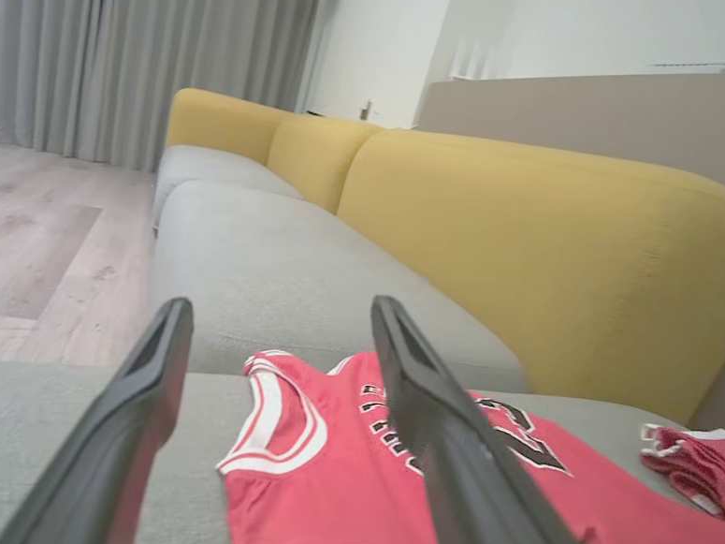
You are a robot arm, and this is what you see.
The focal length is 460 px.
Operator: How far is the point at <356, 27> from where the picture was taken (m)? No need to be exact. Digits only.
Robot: 2.58
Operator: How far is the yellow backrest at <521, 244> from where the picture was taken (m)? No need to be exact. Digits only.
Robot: 0.90
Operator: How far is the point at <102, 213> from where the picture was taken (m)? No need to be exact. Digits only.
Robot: 1.93
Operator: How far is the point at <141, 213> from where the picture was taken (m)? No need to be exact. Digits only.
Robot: 2.12
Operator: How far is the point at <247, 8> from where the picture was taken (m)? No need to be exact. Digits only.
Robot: 3.14
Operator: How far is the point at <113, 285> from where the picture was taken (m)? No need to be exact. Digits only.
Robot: 1.30
